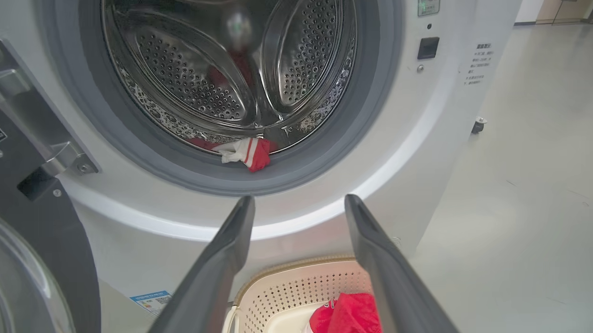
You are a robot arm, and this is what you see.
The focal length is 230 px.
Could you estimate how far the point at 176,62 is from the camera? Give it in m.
0.461 m.

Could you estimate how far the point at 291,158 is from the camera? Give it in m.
0.314 m.

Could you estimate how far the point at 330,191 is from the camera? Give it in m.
0.329 m.

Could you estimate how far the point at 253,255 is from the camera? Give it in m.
0.359 m.

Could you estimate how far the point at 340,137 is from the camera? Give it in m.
0.280 m.

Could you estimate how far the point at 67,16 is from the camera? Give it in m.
0.152 m.

